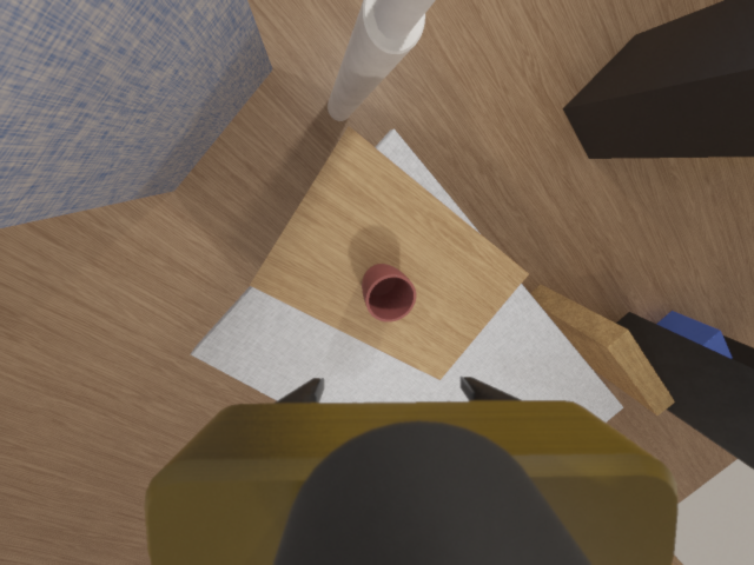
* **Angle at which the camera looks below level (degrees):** 65°
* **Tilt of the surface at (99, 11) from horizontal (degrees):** 90°
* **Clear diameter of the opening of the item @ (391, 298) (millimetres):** 78 mm
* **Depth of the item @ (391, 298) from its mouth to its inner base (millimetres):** 83 mm
